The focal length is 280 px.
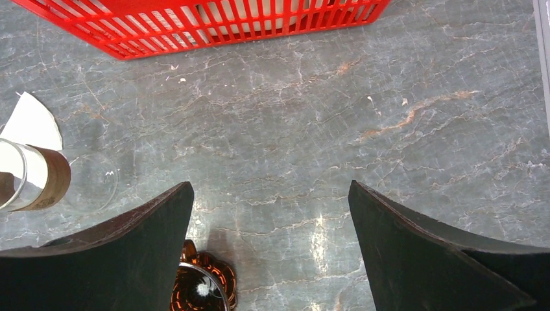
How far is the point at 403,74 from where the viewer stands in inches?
15.28

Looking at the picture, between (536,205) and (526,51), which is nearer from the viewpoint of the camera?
(536,205)

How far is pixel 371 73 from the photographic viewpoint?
39.1 centimetres

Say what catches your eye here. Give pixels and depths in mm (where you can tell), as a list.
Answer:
- red basket [194,32]: 356 mm
- glass cup [32,178]
- brown dripper [200,288]: 359 mm

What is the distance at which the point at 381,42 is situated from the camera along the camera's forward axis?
397 mm

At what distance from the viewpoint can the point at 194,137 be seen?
0.39m

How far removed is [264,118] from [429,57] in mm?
247

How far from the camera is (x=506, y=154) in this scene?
364 millimetres

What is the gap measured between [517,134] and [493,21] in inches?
6.51

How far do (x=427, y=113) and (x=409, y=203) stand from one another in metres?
0.13

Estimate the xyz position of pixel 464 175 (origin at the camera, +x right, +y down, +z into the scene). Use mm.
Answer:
(250, 26, 363)

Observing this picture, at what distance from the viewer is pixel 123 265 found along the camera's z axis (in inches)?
3.17

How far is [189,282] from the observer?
0.35 metres

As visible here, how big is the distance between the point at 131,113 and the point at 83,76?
0.325 ft

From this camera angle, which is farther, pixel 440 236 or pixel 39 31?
pixel 39 31

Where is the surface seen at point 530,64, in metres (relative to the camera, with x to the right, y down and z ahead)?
(0.352, -0.126, 0.380)

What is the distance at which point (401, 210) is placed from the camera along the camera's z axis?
10.3 centimetres

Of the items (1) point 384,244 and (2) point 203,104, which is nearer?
(1) point 384,244
